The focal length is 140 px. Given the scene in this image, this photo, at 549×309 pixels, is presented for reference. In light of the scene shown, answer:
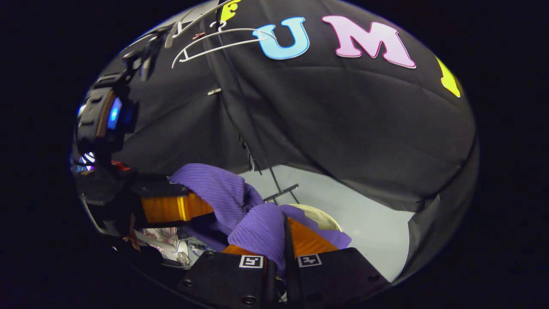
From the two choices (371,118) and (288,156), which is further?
(288,156)

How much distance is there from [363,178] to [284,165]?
2.383 feet

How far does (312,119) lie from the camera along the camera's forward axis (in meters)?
0.725

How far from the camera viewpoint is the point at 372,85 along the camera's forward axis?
37.8 cm

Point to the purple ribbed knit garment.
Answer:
(261, 234)

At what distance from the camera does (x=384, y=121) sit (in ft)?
1.468

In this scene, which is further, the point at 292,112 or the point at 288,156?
the point at 288,156

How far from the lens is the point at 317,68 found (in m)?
0.483

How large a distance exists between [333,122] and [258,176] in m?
0.904

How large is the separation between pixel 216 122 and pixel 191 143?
1.023 feet

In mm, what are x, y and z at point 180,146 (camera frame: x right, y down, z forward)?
(-843, -118, 1000)

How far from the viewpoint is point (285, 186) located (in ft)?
3.477

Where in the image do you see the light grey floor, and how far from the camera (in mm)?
[364, 201], 694 mm

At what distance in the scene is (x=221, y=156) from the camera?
4.104 feet

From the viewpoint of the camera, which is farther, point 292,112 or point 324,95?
point 292,112

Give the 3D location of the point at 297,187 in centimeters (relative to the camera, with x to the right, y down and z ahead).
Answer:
(16.9, 25.3, 100.8)

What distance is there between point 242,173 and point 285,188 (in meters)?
0.571

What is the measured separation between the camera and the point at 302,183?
102.0 centimetres

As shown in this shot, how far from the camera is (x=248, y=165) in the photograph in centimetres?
141.3
